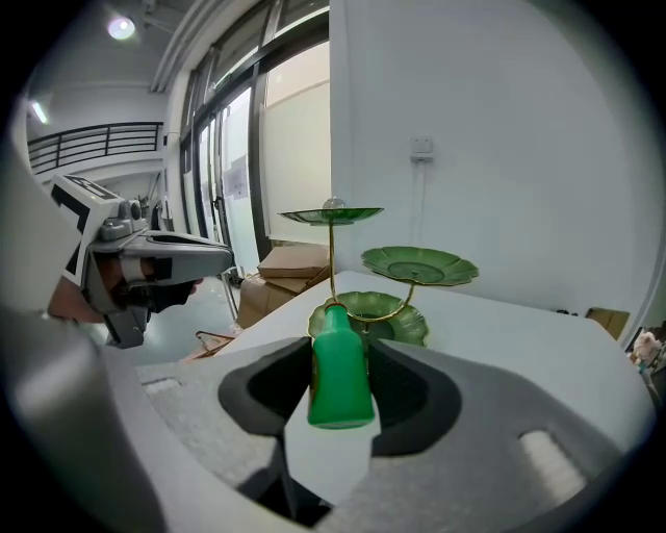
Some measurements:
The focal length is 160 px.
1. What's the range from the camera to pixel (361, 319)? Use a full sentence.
The distance from the camera to pixel (361, 319) comes out to 31.6 centimeters.
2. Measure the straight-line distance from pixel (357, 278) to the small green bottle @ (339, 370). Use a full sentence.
The distance from pixel (357, 278) to the small green bottle @ (339, 370) is 54.6 centimeters.
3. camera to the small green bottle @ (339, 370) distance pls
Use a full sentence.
The depth of the small green bottle @ (339, 370) is 8.3 centimeters.
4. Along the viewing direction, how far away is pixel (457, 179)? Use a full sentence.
Pixel (457, 179) appears at a camera distance of 44.0 centimeters.
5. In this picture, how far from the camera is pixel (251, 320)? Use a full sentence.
Pixel (251, 320) lies at roughly 67.0 centimeters from the camera.
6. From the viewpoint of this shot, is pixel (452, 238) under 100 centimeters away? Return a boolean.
True
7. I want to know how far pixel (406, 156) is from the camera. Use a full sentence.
In camera coordinates, pixel (406, 156) has a depth of 49.4 centimeters.
